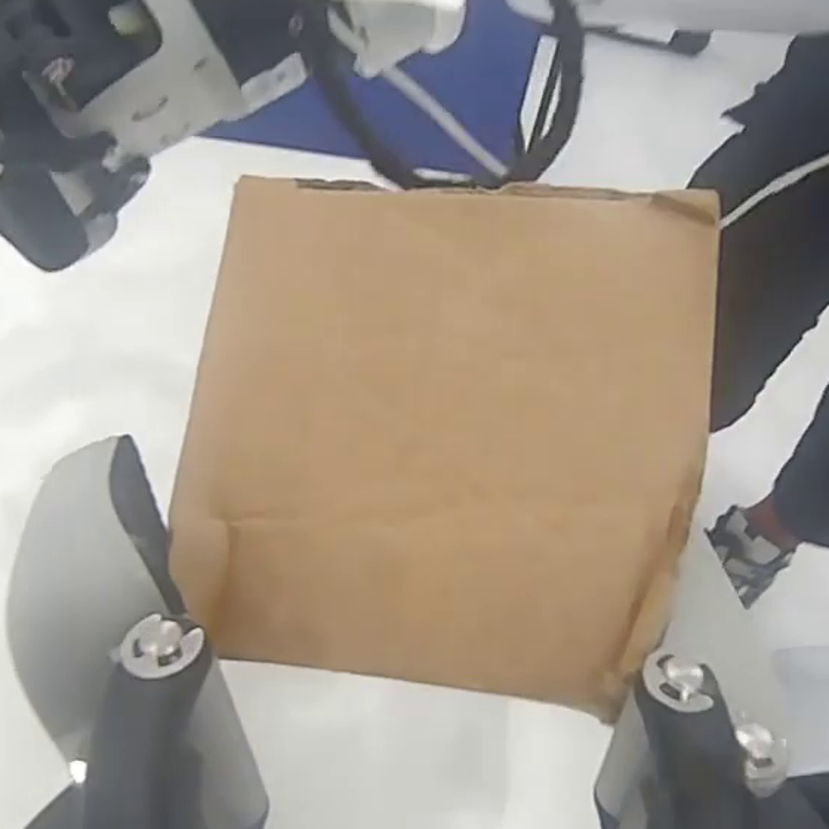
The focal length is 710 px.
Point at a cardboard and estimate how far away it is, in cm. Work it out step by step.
Position in the image: (444, 456)
Edges: (197, 381), (702, 463)
Span in pixels = sqrt((702 - 197)^2 + (463 - 381)^2) = 512 px
Actual span ≈ 8.0 cm
Distance = focal length * actual span / span in pixels = 710 * 8.0 / 512 = 11.1 cm
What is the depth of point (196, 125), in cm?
21.1
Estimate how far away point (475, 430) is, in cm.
10.8
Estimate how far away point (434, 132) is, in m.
0.588
